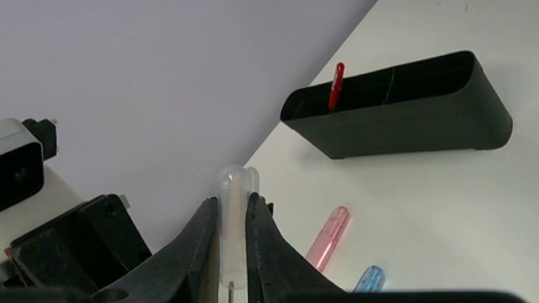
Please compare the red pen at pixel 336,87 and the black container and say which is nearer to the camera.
black container
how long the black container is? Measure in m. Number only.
0.245
